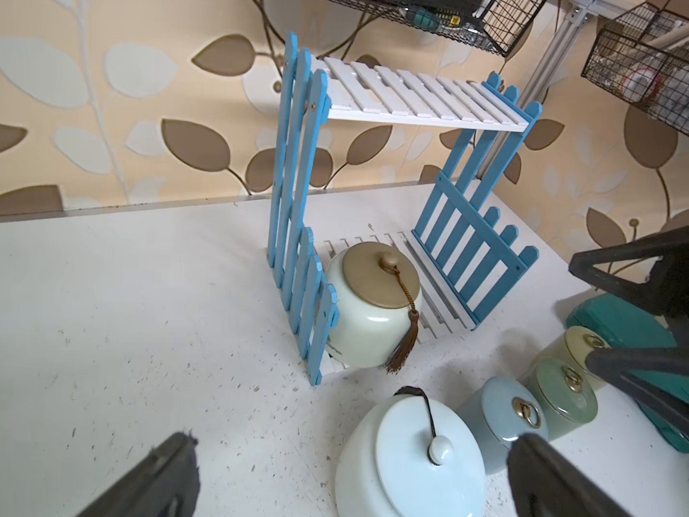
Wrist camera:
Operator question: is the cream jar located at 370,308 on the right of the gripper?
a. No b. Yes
b.
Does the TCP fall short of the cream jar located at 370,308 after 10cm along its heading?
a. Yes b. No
a.
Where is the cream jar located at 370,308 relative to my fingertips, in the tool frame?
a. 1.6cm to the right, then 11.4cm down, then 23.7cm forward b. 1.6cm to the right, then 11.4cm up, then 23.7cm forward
a.
